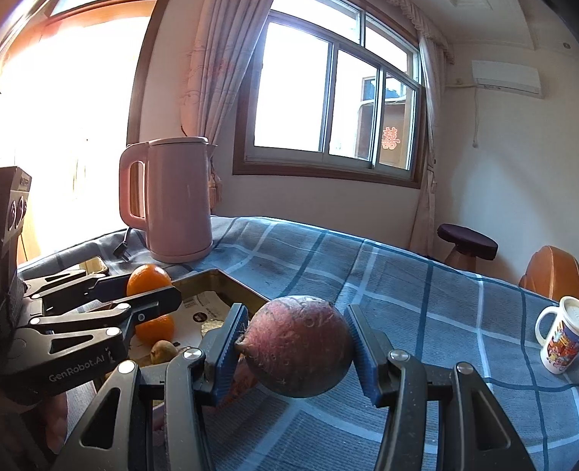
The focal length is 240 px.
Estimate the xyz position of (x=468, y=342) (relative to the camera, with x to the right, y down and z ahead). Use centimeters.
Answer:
(25.0, 14.5, 22.9)

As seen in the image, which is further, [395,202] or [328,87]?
[395,202]

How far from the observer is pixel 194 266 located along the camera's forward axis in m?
0.394

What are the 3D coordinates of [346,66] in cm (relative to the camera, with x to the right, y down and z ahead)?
(40.8, -124.6, 134.6)

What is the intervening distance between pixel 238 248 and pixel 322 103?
133.7cm

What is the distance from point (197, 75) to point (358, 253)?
100.0cm

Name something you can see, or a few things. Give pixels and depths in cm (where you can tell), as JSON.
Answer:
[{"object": "reddish-purple round fruit", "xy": [301, 346], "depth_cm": 7.7}, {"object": "tabletop", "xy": [424, 290], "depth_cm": 31.5}, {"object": "white mug", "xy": [563, 340]}]

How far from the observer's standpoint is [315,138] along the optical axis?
1.444 meters

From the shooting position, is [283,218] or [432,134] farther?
[432,134]

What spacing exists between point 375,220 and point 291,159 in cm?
90.8

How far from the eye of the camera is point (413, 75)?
1722 mm

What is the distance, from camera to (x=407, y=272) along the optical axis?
0.343m

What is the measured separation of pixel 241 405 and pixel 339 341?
0.143m

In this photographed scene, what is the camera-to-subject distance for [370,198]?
172.6 cm

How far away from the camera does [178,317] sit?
255 millimetres

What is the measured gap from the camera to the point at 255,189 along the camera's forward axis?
1.238 meters

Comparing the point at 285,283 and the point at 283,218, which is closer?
the point at 285,283

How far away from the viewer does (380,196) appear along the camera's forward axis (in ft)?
5.862
